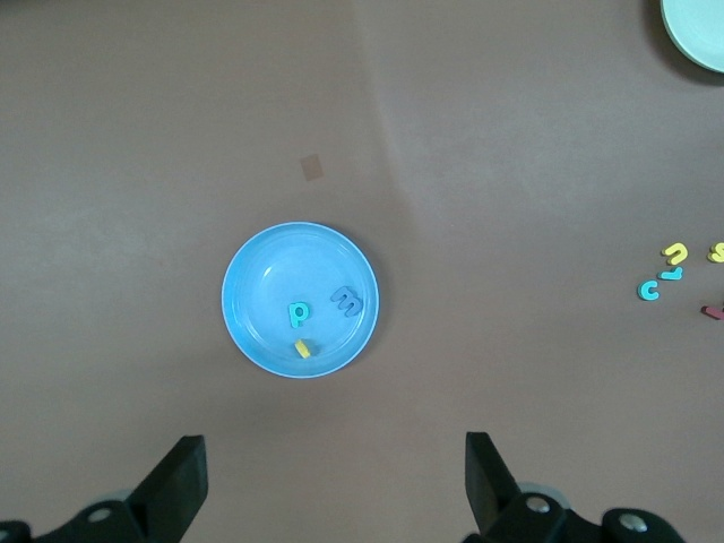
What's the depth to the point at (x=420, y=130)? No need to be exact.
55 cm.
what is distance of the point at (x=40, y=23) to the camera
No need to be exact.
Roughly 55 cm from the viewpoint.
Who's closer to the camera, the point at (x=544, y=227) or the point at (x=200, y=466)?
Going with the point at (x=200, y=466).
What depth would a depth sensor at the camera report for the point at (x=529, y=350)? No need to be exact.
About 57 cm.
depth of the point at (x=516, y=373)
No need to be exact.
57 cm.
